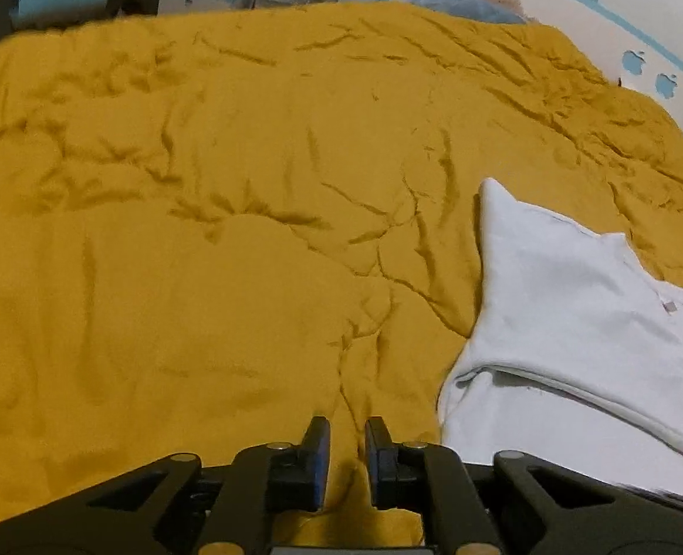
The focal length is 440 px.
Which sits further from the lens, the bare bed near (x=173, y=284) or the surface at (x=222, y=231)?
the surface at (x=222, y=231)
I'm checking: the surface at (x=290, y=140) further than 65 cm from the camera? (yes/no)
no
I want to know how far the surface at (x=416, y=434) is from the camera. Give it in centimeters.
18.2 cm
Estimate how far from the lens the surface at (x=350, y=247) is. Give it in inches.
10.7 in
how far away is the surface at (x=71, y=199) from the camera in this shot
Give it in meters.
0.221 m
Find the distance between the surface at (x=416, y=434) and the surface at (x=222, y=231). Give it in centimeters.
15.0 cm
